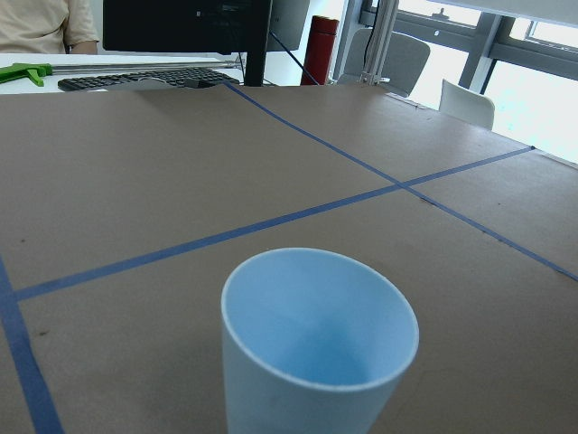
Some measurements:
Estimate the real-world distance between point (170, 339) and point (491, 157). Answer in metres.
0.584 m.
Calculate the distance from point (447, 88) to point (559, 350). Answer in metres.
1.599 m.
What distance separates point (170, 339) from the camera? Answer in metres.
0.245 m.
